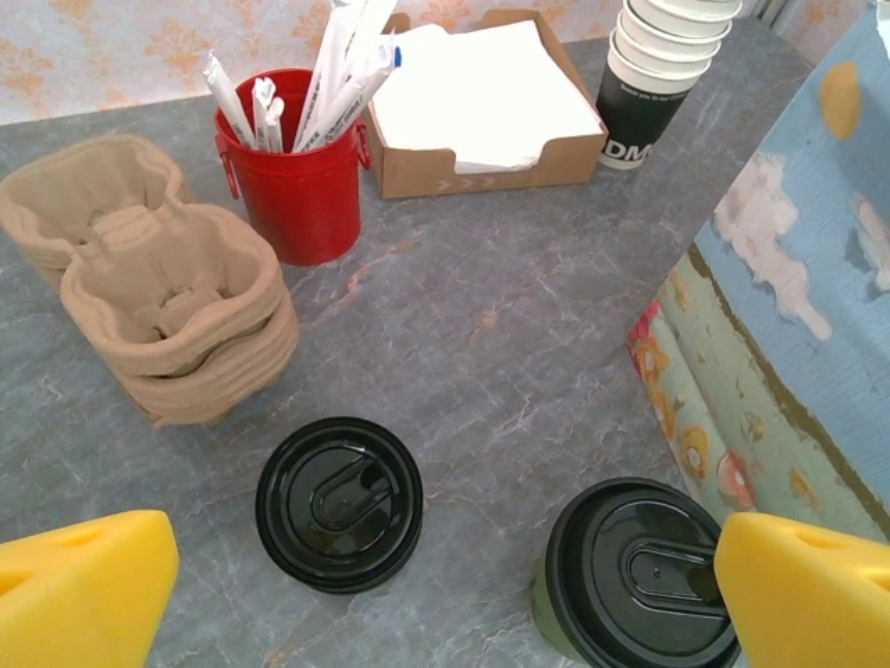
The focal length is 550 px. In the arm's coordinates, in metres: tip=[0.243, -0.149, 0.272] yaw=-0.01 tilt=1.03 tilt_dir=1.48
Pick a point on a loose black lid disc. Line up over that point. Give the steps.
Loose black lid disc: at (338, 504)
Where the gripper would land: (392, 643)
Error right in the picture ≈ -0.035 m
Error up in the picture ≈ 0.066 m
Picture right, in the arm's axes = (cos(yaw), sin(yaw)) = (cos(-0.01), sin(-0.01)) = (1.000, -0.010)
Picture up, in the arm's axes = (-sin(yaw), cos(yaw)) = (0.010, 1.000)
Move = error right × picture right + error up × picture up = -0.035 × (1.000, -0.010) + 0.066 × (0.010, 1.000) = (-0.034, 0.066) m
New position = tip + move = (0.243, -0.149) + (-0.034, 0.066) = (0.209, -0.083) m
Length of the move = √((-0.034)² + 0.066²) = 0.074 m
Lined up before moving (within 0.02 m)? 0.074 ≥ 0.02, so no
